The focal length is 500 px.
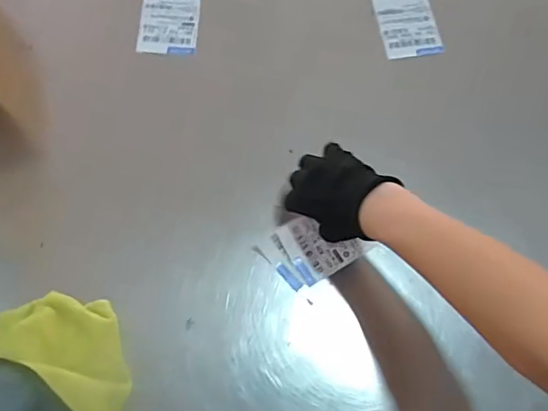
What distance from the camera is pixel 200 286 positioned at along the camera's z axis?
0.56 m

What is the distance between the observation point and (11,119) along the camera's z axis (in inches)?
25.19

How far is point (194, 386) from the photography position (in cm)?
52.7

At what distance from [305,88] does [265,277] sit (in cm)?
33.1

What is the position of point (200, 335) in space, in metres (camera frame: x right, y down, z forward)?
(-0.080, 0.143, 0.543)

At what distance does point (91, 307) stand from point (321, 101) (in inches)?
17.72

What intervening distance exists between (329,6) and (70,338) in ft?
1.83

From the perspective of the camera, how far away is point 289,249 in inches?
22.27

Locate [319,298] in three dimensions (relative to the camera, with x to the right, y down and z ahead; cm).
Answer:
(5.0, 10.3, 55.7)

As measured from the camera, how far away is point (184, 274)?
1.842ft

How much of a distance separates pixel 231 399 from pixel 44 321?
0.687 ft

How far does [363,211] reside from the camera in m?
0.45

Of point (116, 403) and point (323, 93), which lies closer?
point (116, 403)

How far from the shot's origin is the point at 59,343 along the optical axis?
48.5 cm

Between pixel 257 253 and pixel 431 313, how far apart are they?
203 millimetres

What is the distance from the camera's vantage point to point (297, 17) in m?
0.73

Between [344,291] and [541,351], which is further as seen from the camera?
[344,291]

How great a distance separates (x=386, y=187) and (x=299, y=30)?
383mm

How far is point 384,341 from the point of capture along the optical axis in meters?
0.66

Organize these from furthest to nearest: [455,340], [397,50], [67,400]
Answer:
[397,50] > [455,340] > [67,400]

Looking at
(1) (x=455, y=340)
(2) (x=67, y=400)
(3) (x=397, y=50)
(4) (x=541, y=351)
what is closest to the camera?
(4) (x=541, y=351)

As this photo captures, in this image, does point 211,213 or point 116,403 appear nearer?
point 116,403

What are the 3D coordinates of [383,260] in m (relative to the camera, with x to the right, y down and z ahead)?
(0.126, 0.064, 0.583)
